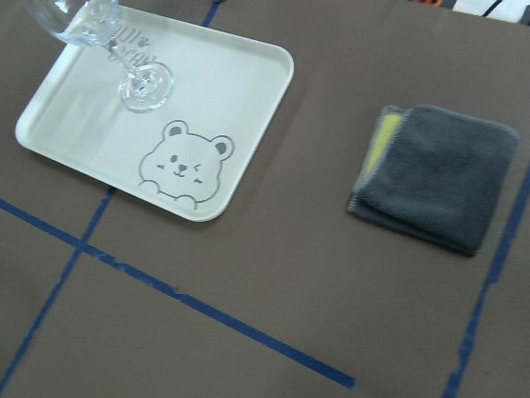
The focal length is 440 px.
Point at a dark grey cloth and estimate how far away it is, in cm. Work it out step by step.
Pixel: (433, 186)
Edges: (383, 153), (498, 194)
Size in the image = √((498 - 383)² + (194 - 153)²) = 122 px
Real size ≈ 10.9 cm
Depth = focal length · real size / size in the image = 440 · 10.9 / 122 = 39.3 cm
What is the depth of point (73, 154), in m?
0.531
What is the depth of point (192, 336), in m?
0.428
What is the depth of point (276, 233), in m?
0.443
